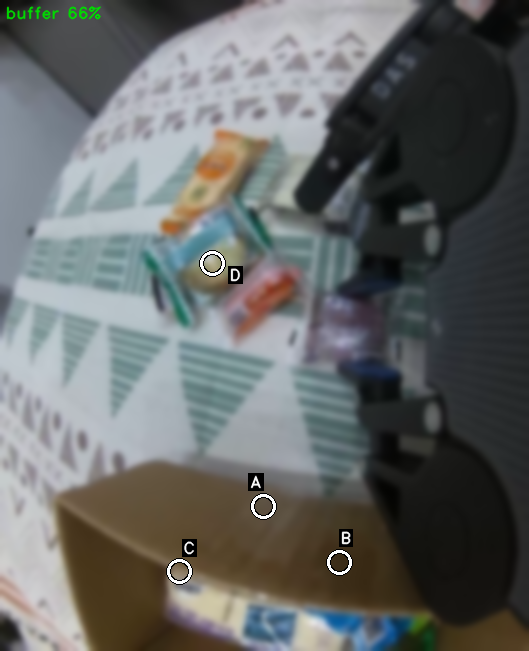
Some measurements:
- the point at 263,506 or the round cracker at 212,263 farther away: the round cracker at 212,263
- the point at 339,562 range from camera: 7.3 centimetres
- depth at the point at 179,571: 6.5 centimetres
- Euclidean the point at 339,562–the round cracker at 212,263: 17.1 centimetres
